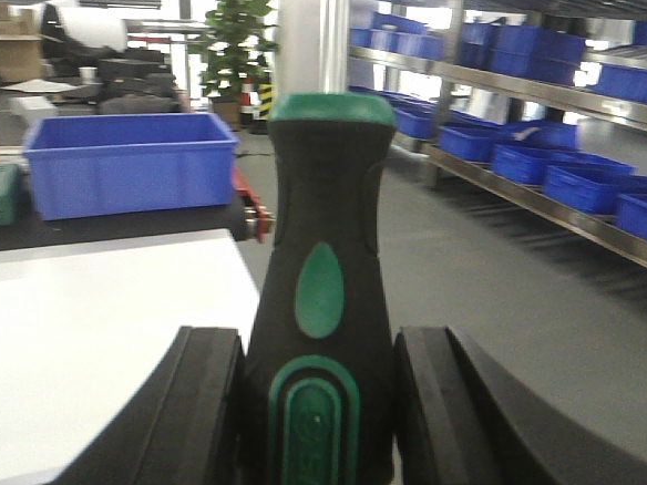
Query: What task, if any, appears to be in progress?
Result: No clear task is evident.
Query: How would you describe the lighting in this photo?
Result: The scene is brightly and fairly evenly lit.
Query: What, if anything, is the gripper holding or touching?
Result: The gripper does not appear to be holding or touching any object.
Query: Distance of the surface at (286, 344) from the lens? I need it in cm. Leave out the unit.
Result: 9.9
